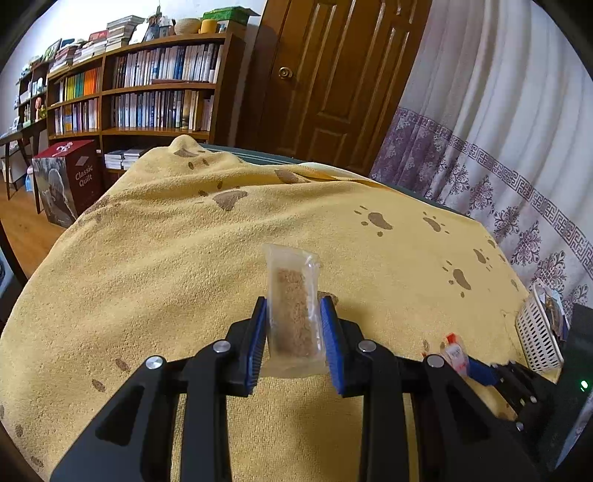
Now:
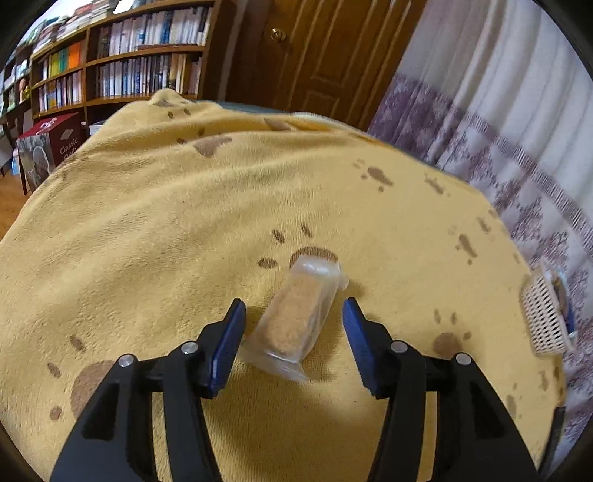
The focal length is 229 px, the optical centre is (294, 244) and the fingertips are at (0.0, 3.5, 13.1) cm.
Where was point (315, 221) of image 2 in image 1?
[321, 267]
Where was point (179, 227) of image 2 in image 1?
[207, 274]
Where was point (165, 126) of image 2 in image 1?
[187, 178]
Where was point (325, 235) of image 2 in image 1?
[330, 280]
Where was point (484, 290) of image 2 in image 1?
[480, 316]
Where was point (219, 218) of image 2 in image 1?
[240, 267]
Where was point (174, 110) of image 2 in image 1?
[193, 160]
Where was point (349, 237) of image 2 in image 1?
[351, 280]
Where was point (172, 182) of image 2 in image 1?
[198, 233]
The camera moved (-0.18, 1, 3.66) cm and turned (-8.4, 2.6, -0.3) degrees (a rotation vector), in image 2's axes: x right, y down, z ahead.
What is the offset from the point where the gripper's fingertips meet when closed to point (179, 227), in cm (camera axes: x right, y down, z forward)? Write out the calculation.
In image 1: (207, 274)
Lens distortion: too large to triangulate
Depth: about 14.0 cm
Right of the camera: about -7.8 cm
Down from the camera: about -1.2 cm
Offset = (right, down, depth) - fingertips = (-7.8, -1.2, 14.0) - (0.0, 3.5, 13.1) = (-7.8, -4.7, 0.9) cm
Between the fingers? no
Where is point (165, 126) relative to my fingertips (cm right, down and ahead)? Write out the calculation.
In image 1: (187, 178)
Lens distortion: too large to triangulate
Depth: about 18.8 cm
Right of the camera: about -13.5 cm
Down from the camera: about -12.4 cm
Offset = (right, down, depth) - fingertips = (-13.5, -12.4, 18.8) - (0.0, 3.5, 13.1) = (-13.5, -15.9, 5.7) cm
Between the fingers? no
